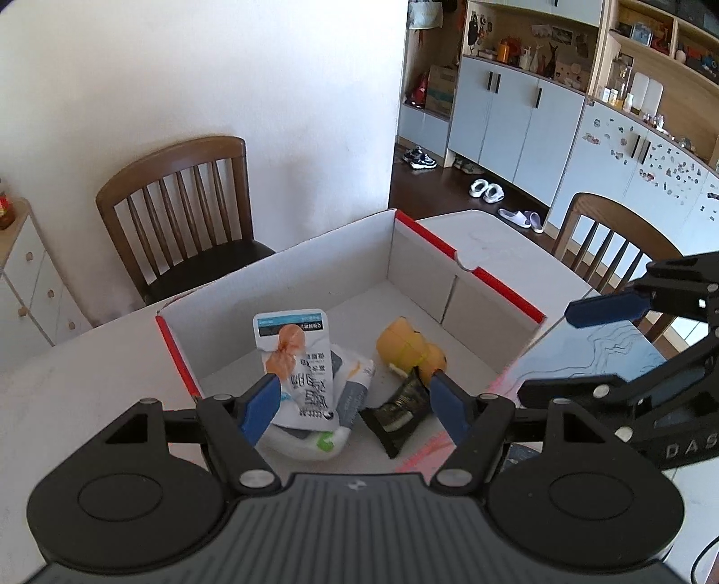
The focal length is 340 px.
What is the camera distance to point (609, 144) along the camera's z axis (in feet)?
4.382

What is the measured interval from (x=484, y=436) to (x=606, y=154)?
2088 mm

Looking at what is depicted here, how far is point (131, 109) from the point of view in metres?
0.642

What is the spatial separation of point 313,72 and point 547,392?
1067 mm

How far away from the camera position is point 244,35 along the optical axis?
2.214ft

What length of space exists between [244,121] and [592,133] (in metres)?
1.822

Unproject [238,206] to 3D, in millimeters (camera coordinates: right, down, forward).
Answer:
(-367, -290, 979)

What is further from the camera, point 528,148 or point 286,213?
point 528,148

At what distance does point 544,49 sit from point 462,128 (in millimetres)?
940

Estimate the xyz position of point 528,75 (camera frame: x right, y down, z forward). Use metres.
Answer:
(1.090, -1.410, 1.563)

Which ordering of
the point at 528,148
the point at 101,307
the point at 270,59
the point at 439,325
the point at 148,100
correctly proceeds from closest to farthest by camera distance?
the point at 439,325 → the point at 148,100 → the point at 270,59 → the point at 101,307 → the point at 528,148

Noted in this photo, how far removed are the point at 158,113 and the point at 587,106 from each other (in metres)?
2.056

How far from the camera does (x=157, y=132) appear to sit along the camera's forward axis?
0.730 metres

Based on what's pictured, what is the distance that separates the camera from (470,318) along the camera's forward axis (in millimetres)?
353

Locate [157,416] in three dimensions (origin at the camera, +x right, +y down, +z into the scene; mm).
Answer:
(-56, 33, 79)

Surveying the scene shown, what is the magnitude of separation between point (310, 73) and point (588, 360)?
1027 mm

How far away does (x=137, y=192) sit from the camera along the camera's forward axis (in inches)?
29.40

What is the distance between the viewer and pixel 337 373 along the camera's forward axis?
0.313 m

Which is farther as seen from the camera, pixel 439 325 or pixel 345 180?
pixel 345 180

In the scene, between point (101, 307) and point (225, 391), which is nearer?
point (225, 391)

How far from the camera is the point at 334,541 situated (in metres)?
0.043

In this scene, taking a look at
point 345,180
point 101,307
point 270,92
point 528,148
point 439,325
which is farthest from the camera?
point 528,148

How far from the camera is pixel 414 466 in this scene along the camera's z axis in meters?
0.194
